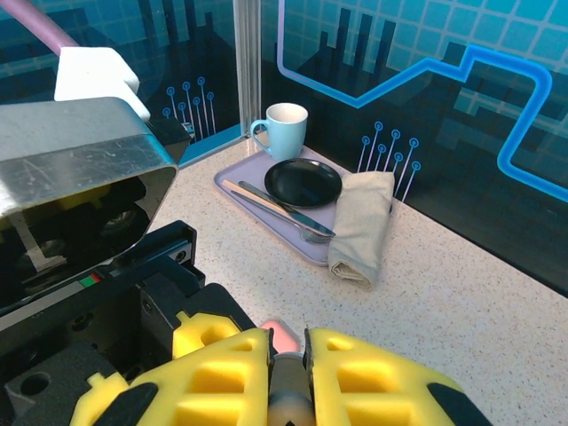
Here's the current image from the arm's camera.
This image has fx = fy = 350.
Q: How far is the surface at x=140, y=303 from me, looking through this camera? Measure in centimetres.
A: The depth is 12.1 centimetres.
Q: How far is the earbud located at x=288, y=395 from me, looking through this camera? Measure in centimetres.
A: The depth is 6.6 centimetres.
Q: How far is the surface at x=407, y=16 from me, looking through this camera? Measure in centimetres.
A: The depth is 51.5 centimetres.
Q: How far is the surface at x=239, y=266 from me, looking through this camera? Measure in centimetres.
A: The depth is 55.1 centimetres.
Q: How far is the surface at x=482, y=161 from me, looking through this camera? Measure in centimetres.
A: The depth is 53.7 centimetres.
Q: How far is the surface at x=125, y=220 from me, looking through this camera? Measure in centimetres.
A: The depth is 8.9 centimetres.
